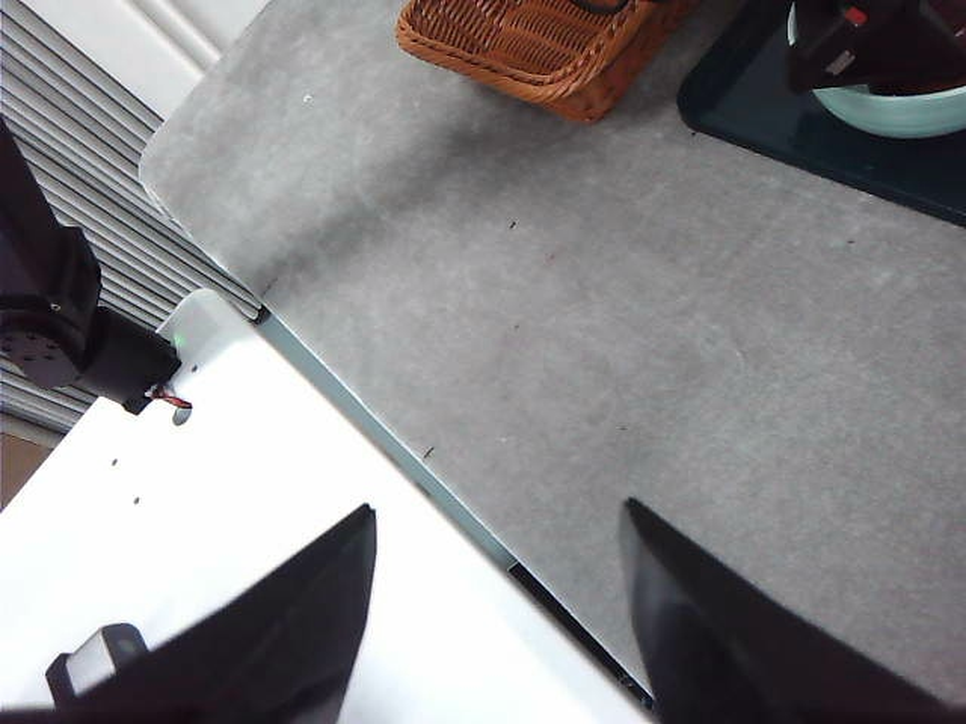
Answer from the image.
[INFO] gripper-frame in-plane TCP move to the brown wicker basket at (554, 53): 4.2 centimetres to the right; 9.9 centimetres up
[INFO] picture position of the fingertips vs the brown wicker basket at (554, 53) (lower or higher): lower
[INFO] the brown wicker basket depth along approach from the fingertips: 42.1 centimetres
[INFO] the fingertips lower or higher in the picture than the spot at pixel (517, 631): higher
